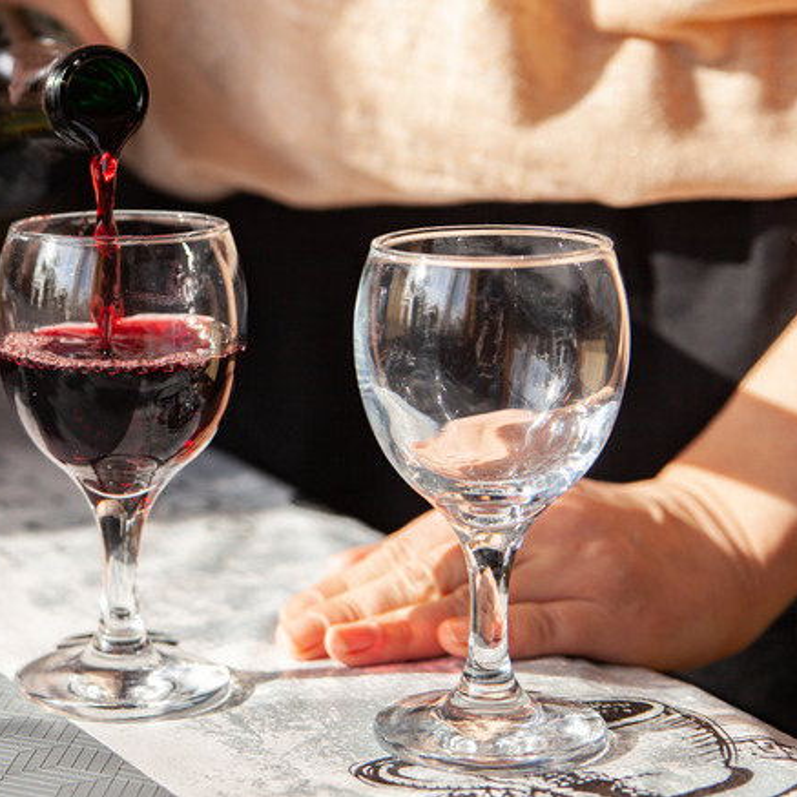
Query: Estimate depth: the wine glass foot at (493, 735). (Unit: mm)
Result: 647 mm
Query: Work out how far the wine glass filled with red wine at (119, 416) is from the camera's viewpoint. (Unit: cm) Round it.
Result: 68 cm
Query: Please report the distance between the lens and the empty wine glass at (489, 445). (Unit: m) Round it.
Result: 0.63 m
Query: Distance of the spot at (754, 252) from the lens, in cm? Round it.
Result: 86 cm
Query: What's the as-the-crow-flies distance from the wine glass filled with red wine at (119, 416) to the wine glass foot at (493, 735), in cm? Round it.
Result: 14 cm
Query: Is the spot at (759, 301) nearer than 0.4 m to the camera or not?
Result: No
